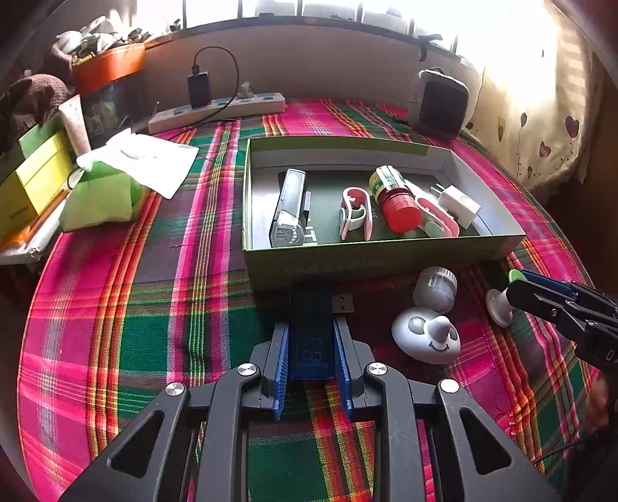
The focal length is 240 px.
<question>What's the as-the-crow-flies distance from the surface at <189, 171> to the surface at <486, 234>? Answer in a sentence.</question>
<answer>I get 12.9 in.</answer>
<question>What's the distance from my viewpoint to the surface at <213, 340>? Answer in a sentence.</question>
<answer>The surface at <213, 340> sits about 4.8 in away.</answer>
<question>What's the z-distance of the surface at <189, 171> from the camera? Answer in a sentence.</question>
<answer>That's 8.9 in.</answer>
